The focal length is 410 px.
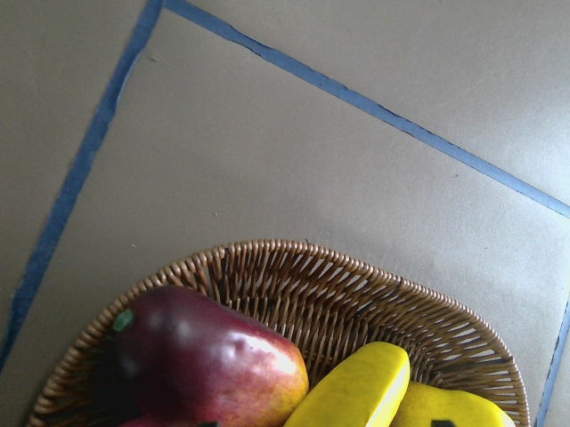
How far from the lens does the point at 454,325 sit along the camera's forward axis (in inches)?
10.72

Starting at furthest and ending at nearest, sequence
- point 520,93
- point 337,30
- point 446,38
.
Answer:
point 520,93
point 446,38
point 337,30

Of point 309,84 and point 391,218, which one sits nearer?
point 309,84

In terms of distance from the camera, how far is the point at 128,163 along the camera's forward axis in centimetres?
24.0

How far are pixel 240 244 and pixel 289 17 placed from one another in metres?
0.16

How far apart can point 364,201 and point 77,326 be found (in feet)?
0.65

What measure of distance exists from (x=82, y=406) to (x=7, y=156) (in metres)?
0.14

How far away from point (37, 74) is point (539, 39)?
37.8cm

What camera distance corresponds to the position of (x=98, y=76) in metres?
0.23

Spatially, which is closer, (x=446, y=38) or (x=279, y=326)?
(x=279, y=326)

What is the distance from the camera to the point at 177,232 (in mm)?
249

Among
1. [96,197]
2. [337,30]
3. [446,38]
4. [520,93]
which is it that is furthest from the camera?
[520,93]

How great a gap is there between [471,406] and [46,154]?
0.30m

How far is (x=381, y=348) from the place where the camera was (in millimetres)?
234

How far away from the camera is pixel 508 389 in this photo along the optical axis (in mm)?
285

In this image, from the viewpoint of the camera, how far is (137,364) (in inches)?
7.38

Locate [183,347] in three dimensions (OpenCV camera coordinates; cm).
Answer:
(-4.7, 6.2, 18.9)

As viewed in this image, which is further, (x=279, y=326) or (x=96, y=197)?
(x=279, y=326)

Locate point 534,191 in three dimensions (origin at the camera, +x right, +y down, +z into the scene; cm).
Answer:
(20.9, -1.7, 34.5)

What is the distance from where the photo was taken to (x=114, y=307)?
0.642 ft

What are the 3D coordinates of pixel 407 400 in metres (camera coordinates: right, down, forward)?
(0.078, 0.121, 0.265)

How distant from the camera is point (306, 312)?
0.871ft

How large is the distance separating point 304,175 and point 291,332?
10.3 cm
